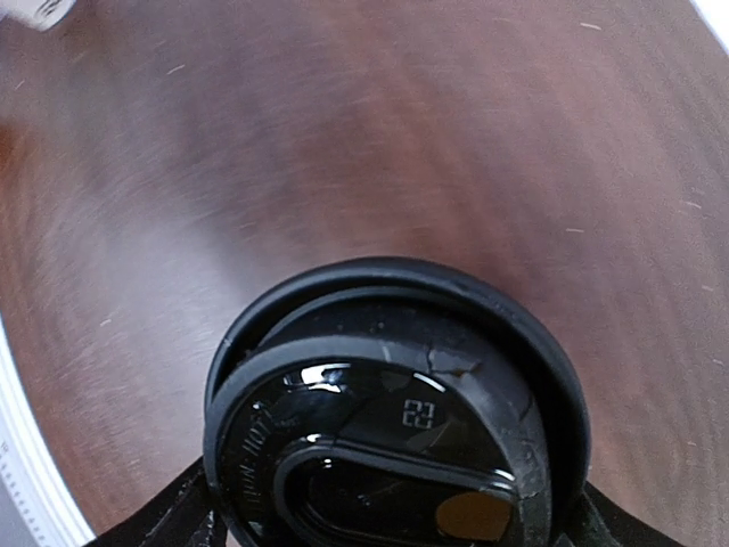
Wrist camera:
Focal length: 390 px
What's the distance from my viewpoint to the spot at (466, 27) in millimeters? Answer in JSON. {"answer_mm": 216}
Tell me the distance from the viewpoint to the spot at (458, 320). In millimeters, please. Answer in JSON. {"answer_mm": 73}
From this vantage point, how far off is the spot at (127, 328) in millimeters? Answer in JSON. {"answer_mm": 234}
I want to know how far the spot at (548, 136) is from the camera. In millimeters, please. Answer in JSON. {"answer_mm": 208}
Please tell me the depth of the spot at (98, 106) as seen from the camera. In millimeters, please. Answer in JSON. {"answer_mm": 247}
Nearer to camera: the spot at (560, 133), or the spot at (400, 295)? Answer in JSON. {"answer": "spot at (400, 295)"}
